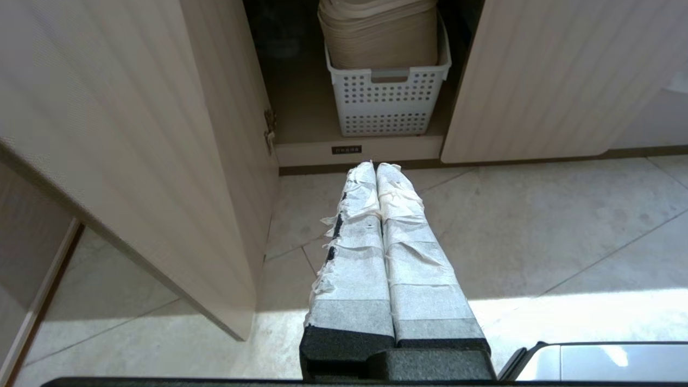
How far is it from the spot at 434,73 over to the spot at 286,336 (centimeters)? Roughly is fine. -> 62 cm
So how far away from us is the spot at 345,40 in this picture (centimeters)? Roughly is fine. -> 70 cm
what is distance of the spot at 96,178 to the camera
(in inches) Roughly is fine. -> 12 in
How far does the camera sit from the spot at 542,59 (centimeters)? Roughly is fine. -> 64 cm
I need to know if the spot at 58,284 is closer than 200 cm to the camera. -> yes
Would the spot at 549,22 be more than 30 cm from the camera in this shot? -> yes
